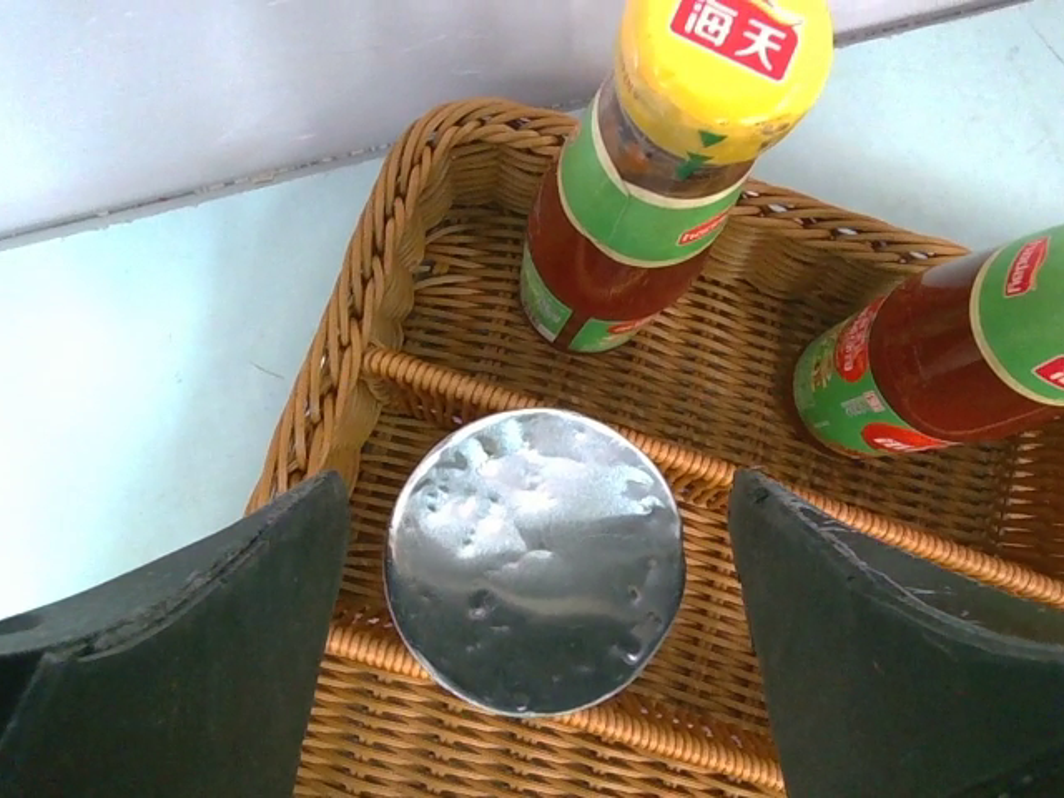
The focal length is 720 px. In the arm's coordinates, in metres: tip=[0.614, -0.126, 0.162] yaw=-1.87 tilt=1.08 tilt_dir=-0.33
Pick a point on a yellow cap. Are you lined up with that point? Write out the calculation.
Yellow cap: pixel (720, 59)
Going straight down, the gripper lands at: (538, 486)
Gap right in the picture ≈ 0.026 m
Gap up in the picture ≈ 0.059 m
Picture right, in the arm's axes = (cos(yaw), sin(yaw)) = (cos(-1.87), sin(-1.87)) = (-0.295, -0.956)
Picture up, in the arm's axes = (-sin(yaw), cos(yaw)) = (0.956, -0.295)
Move = gap right × picture right + gap up × picture up = 0.026 × (-0.295, -0.956) + 0.059 × (0.956, -0.295) = (0.049, -0.042) m
Goal = tip + move = (0.614, -0.126) + (0.049, -0.042) = (0.663, -0.168) m
Length of the move = √(0.049² + (-0.042)²) = 0.065 m
Lined up (within 0.02 m)? 0.065 ≥ 0.02, so no
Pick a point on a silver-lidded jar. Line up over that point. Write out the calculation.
Silver-lidded jar: pixel (534, 547)
Going straight down, the gripper lands at: (538, 486)
Gap right in the picture ≈ -0.001 m
Gap up in the picture ≈ -0.013 m
Picture right, in the arm's axes = (cos(yaw), sin(yaw)) = (cos(-1.87), sin(-1.87)) = (-0.295, -0.956)
Picture up, in the arm's axes = (-sin(yaw), cos(yaw)) = (0.956, -0.295)
Move = gap right × picture right + gap up × picture up = -0.001 × (-0.295, -0.956) + (-0.013) × (0.956, -0.295) = (-0.012, 0.005) m
Goal = tip + move = (0.614, -0.126) + (-0.012, 0.005) = (0.602, -0.121) m
Length of the move = √((-0.012)² + 0.005²) = 0.013 m
Lined up before moving (within 0.02 m)? 0.013 < 0.02, so yes
